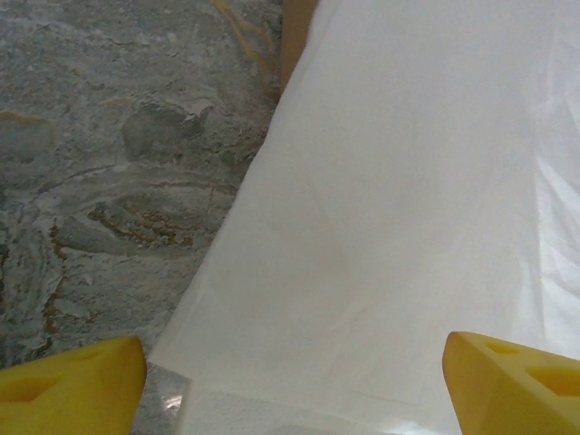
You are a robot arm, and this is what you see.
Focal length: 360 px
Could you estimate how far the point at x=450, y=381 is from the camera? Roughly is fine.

9cm.

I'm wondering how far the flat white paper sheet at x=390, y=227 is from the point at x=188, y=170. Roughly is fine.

8cm.

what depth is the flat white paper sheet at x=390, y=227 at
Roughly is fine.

11cm.

